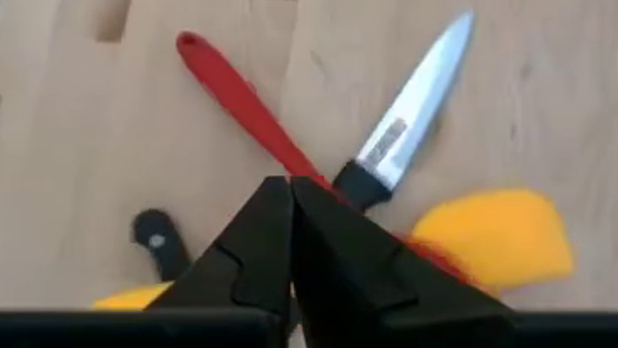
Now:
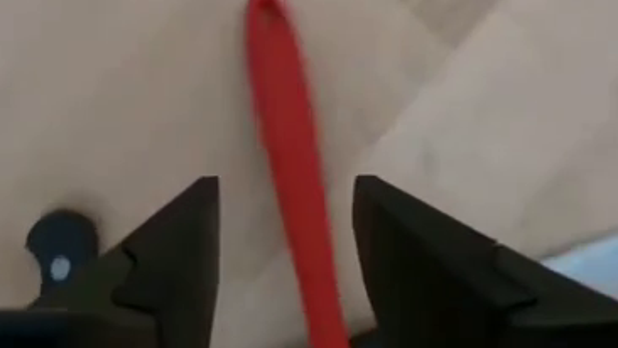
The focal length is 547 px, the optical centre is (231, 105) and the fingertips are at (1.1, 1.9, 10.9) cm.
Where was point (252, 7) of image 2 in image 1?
[180, 47]
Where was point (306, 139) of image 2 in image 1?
[250, 97]
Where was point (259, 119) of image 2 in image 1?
[215, 99]
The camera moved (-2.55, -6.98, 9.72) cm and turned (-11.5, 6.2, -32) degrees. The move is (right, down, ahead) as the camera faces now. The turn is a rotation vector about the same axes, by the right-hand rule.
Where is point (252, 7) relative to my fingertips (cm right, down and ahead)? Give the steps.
Same point in image 1: (180, 47)
Lens distortion: small
Corrected for the turn = (180, 47) rotated by (11.5, -6.2, 32) degrees = (191, -100)
Disparity in y = -100 - 7 = -107 px
Pixels from centre = -100 - 105 = -205 px
Depth = (focal length * move down - pixels from centre * move ahead) / disparity = (547 * (-6.98) - (-205) * 9.72) / (-107) = (-3818.06 - (-1992.6)) / (-107) = -1825.46 / (-107) = 17.1 cm
Right of the camera = (x - centre x) * depth / focal length = (252 - 231) * 17.1 / 547 = 0.7 cm
Down from the camera = (y - centre y) * depth / focal length = (7 - 105) * 17.1 / 547 = -3.1 cm
From the fingertips = (right, down, depth) - fingertips = (0.7, -3.1, 17.1) - (1.1, 1.9, 10.9) = (-0.4, -5.0, 6.2) cm
Would closing now pinch that exact spot? no
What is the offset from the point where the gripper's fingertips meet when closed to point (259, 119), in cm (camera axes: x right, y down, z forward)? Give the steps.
Same point in image 1: (215, 99)
Lens distortion: small
Corrected for the turn = (215, 99) rotated by (11.5, -6.2, 32) degrees = (194, -32)
Disparity in y = -32 - 119 = -151 px
Pixels from centre = -32 - 105 = -137 px
Depth = (focal length * move down - pixels from centre * move ahead) / disparity = (547 * (-6.98) - (-137) * 9.72) / (-151) = (-3818.06 - (-1331.64)) / (-151) = -2486.42 / (-151) = 16.5 cm
Right of the camera = (x - centre x) * depth / focal length = (259 - 231) * 16.5 / 547 = 0.8 cm
Down from the camera = (y - centre y) * depth / focal length = (119 - 105) * 16.5 / 547 = 0.4 cm
From the fingertips = (right, down, depth) - fingertips = (0.8, 0.4, 16.5) - (1.1, 1.9, 10.9) = (-0.3, -1.5, 5.6) cm
Would closing now pinch that exact spot? no
